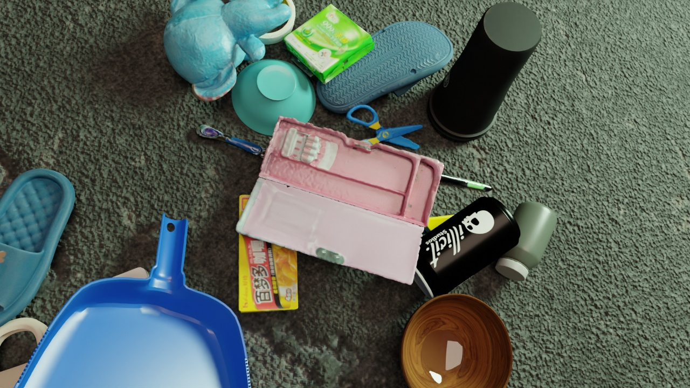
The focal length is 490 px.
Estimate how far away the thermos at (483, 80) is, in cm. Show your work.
Opposite edges: (524, 6), (445, 137)
Real span parallel to the image plane ~ 21.0 cm
Span in pixels = sqrt((524 - 445)**2 + (137 - 6)**2) = 153 px
Depth = focal length * real span / span in pixels = 490 * 21.0 / 153 = 67.3 cm
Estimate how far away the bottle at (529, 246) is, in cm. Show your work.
Opposite edges: (542, 204), (508, 278)
Real span parallel to the image plane ~ 11.7 cm
Span in pixels = sqrt((542 - 508)**2 + (278 - 204)**2) = 81 px
Depth = focal length * real span / span in pixels = 490 * 11.7 / 81 = 70.8 cm
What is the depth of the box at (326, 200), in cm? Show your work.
Opposite edges: (258, 174), (426, 223)
Real span parallel to the image plane ~ 22.8 cm
Span in pixels = sqrt((426 - 258)**2 + (223 - 174)**2) = 175 px
Depth = focal length * real span / span in pixels = 490 * 22.8 / 175 = 63.8 cm
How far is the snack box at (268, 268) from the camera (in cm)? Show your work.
Opposite edges: (243, 235), (243, 312)
Real span parallel to the image plane ~ 10.2 cm
Span in pixels = 312 - 235 = 77 px
Depth = focal length * real span / span in pixels = 490 * 10.2 / 77 = 64.9 cm
